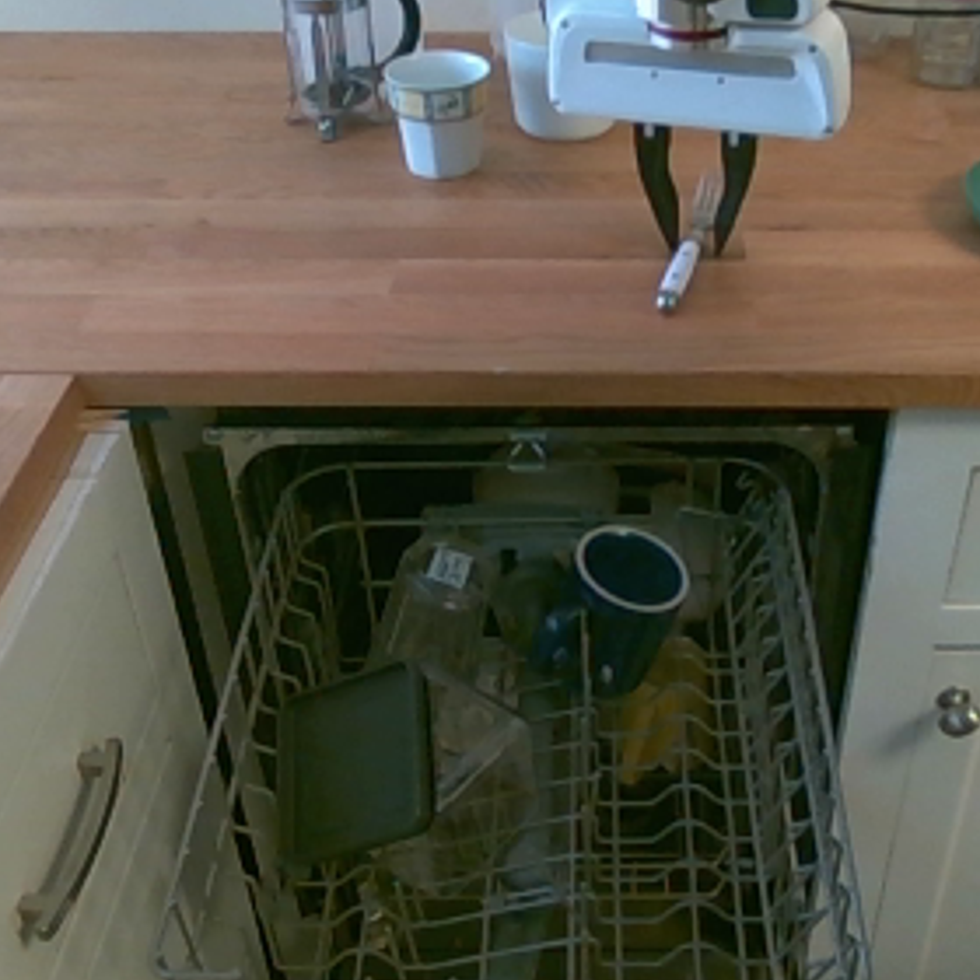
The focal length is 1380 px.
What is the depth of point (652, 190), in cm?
96.4
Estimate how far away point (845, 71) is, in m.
0.875
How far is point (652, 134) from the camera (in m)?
0.936
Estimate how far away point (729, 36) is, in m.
0.861
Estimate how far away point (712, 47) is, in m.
0.876
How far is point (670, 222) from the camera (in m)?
0.986
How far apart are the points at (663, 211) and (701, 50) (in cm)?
12.4
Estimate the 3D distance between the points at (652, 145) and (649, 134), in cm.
0.8
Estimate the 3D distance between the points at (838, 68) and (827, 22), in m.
0.028
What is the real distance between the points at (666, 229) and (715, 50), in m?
0.141
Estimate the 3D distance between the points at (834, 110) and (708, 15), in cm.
10.0
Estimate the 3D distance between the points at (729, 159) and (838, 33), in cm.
10.8
